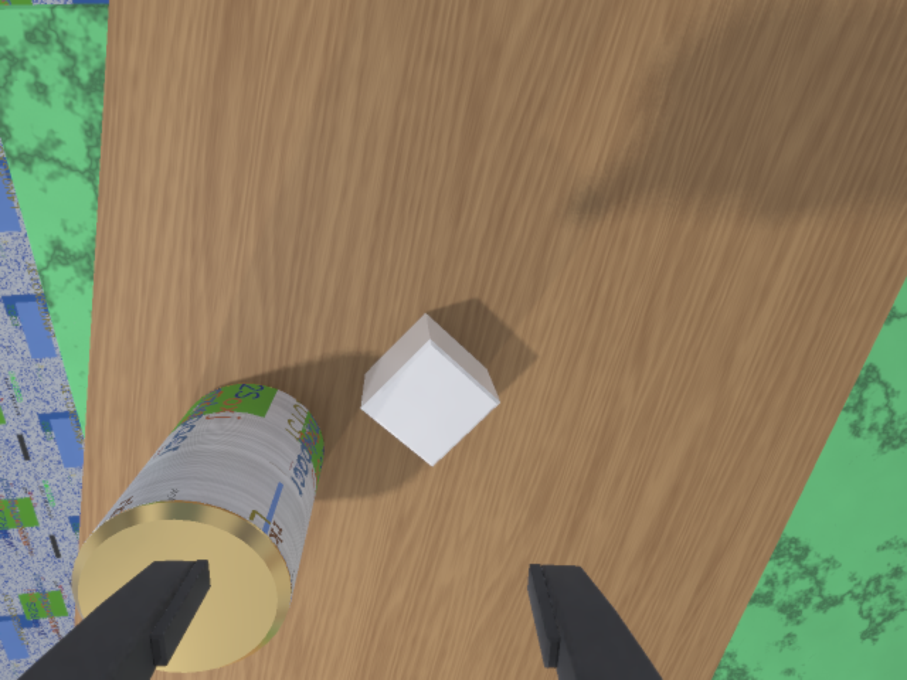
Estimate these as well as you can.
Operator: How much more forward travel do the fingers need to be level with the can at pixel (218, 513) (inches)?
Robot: 3.2 in.
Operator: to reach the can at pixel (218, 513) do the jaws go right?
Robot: Nope.
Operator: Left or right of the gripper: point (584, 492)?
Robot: Right.
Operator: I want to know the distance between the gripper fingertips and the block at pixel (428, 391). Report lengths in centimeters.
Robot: 15.1 cm.
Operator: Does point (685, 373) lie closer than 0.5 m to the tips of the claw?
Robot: Yep.
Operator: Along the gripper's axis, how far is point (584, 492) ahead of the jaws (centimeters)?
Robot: 20.4 cm.
